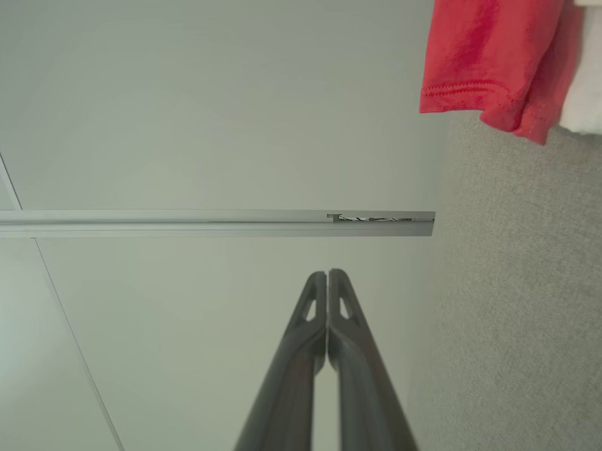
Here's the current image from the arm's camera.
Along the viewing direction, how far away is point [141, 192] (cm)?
75.5 cm

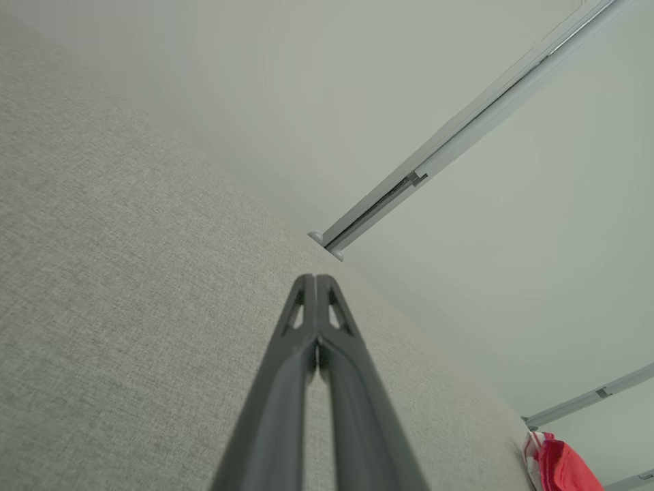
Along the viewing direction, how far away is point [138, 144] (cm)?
29.3 cm

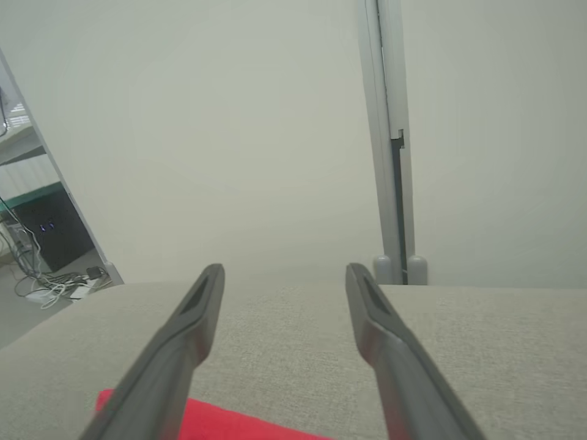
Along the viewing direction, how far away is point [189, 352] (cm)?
7.2 cm

